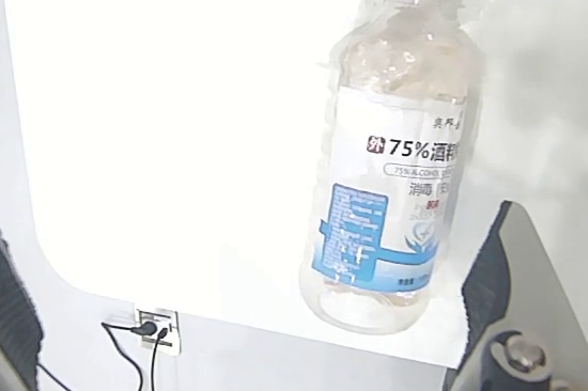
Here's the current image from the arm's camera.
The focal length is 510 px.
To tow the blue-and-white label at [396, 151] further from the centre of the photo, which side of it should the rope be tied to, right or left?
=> right
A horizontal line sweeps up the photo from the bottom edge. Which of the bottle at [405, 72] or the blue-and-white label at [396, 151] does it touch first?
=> the blue-and-white label
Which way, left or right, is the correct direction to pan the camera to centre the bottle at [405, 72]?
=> right
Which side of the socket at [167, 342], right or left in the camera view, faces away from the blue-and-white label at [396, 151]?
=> left
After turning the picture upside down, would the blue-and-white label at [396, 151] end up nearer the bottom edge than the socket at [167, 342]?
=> yes
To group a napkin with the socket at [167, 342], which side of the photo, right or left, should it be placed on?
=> left
